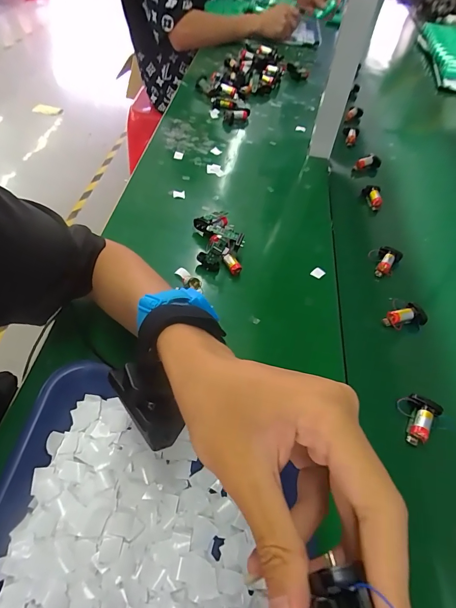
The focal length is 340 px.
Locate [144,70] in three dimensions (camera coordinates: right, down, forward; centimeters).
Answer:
(-29.2, -82.3, 122.9)

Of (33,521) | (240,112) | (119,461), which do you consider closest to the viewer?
(33,521)

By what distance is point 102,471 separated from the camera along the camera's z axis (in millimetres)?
293

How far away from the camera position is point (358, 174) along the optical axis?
70.9 cm

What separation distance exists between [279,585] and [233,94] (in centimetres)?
87.6

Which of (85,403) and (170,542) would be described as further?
(85,403)

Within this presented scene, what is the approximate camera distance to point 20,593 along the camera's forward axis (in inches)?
9.29

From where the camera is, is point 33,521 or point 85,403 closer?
point 33,521

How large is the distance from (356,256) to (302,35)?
31.35 inches

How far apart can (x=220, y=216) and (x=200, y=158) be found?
0.187 m

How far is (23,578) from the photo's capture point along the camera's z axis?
0.241 metres

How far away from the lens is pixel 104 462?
299 mm

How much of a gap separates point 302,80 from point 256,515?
1.070 metres

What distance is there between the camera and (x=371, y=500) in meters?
0.119

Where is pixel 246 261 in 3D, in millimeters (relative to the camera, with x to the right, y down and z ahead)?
(27, -64, 519)

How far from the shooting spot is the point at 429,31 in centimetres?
135.2

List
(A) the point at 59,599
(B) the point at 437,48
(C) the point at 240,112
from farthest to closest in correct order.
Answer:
(B) the point at 437,48, (C) the point at 240,112, (A) the point at 59,599

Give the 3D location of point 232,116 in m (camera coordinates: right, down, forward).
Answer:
(0.010, -0.396, 0.738)

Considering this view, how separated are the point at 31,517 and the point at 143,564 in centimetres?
9.5

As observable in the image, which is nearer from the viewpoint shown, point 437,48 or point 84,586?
point 84,586

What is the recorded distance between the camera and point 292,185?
63.0 centimetres

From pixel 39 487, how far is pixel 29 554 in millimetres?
45

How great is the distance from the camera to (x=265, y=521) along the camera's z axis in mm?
136
